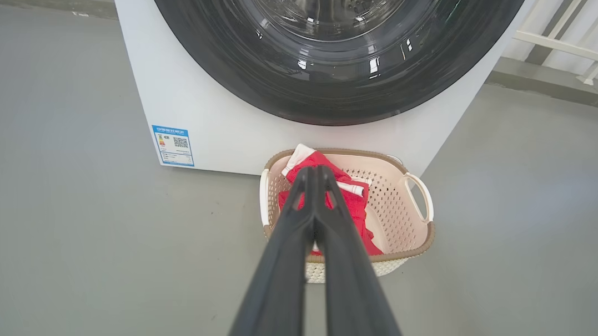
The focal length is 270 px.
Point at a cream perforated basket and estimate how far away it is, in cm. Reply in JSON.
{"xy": [402, 229], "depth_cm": 55.6}
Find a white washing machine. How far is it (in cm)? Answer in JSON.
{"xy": [316, 41], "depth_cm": 43.4}
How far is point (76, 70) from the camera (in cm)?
71.1
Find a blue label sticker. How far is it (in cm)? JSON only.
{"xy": [170, 137], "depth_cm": 53.4}
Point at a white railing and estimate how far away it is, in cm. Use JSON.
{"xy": [587, 44], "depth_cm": 128.4}
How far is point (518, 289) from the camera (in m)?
0.585
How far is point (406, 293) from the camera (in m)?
0.517
